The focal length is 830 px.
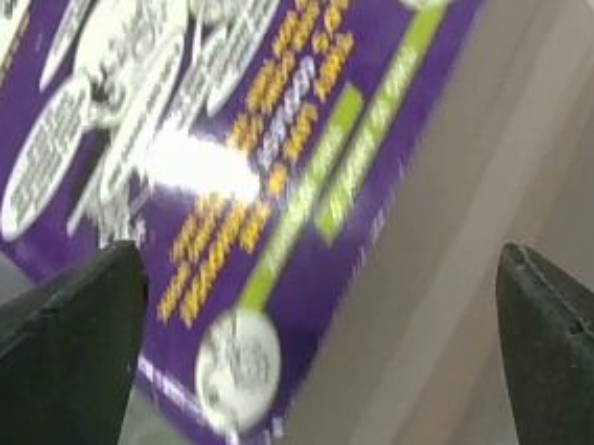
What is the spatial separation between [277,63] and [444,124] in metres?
0.04

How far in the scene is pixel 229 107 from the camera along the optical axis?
0.615ft

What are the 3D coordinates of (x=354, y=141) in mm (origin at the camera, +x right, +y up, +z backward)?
(11, 16, -161)

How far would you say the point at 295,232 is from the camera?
0.546 ft

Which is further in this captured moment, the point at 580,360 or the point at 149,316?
the point at 149,316

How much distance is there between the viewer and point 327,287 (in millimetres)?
158

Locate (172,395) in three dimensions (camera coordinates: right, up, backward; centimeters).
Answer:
(-2.6, -3.6, -17.8)

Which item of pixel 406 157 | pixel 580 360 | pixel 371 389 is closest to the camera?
pixel 580 360

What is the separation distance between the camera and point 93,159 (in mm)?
217

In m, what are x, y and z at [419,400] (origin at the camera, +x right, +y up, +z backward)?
(0.028, -0.040, -0.188)

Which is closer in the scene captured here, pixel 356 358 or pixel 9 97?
pixel 356 358

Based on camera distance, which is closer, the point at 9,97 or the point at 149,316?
the point at 149,316

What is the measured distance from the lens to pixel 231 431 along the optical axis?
0.542 ft

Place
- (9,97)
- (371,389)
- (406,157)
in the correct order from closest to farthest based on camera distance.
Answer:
(406,157) < (371,389) < (9,97)

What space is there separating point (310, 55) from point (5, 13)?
13.6 cm

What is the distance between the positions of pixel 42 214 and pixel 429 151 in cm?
11.8

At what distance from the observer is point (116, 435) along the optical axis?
13.6 centimetres

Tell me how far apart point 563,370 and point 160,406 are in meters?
0.10

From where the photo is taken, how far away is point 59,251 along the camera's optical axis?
21.7cm

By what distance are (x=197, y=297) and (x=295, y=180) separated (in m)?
0.03

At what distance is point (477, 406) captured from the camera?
203 millimetres

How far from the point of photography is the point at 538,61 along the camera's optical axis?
6.50 inches

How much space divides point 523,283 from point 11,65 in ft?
0.62
